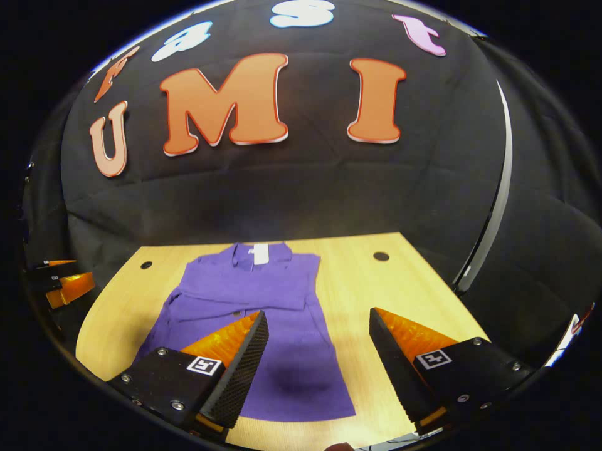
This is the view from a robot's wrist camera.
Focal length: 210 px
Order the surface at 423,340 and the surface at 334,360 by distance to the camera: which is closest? The surface at 423,340
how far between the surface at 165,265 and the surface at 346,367 Approximately 0.663 m
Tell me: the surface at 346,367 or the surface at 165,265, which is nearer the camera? The surface at 346,367
